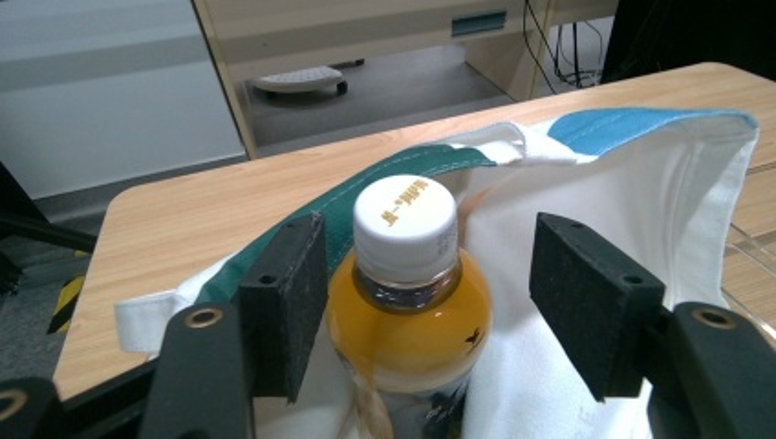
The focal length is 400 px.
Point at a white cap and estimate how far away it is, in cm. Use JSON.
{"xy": [405, 227], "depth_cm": 10.7}
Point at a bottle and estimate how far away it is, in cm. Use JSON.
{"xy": [409, 310], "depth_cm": 12.0}
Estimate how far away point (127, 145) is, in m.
1.28
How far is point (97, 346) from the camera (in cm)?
27.4
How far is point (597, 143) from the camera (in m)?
0.17
